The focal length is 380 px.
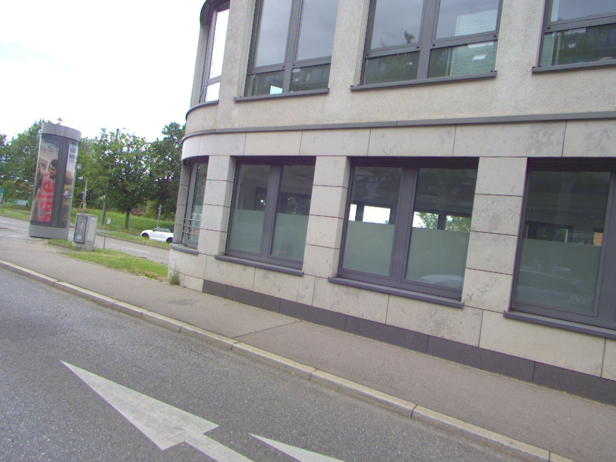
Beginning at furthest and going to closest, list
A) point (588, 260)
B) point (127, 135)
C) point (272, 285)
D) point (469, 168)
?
1. point (127, 135)
2. point (272, 285)
3. point (469, 168)
4. point (588, 260)

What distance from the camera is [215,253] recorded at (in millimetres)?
7837

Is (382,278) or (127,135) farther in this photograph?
(127,135)

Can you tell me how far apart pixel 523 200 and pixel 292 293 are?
389 centimetres

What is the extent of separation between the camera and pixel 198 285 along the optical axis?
8.03 m

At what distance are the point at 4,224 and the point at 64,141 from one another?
15.6 meters

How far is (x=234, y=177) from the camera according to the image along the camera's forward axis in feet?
26.1

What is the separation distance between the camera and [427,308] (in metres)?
5.37

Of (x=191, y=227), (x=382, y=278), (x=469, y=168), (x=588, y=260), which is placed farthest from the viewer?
(x=191, y=227)

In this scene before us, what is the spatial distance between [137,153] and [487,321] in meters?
42.3

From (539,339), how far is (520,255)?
1075mm

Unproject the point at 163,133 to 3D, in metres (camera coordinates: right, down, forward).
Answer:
(-16.43, -10.61, 44.41)

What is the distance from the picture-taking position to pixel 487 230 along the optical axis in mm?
5054

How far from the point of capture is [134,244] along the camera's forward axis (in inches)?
1144

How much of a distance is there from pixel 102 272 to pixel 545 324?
9.02 meters

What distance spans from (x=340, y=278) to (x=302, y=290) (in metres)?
0.71

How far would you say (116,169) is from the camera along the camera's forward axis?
3985cm

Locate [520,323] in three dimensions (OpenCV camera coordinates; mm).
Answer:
(2730, 1148, 4730)

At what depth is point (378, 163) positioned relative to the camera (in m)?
6.19

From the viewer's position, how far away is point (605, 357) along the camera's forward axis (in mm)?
4218

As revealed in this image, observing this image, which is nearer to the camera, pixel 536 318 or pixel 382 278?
pixel 536 318

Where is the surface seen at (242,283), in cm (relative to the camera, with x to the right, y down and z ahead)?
(-125, 97, 737)

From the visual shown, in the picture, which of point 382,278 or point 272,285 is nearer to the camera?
point 382,278
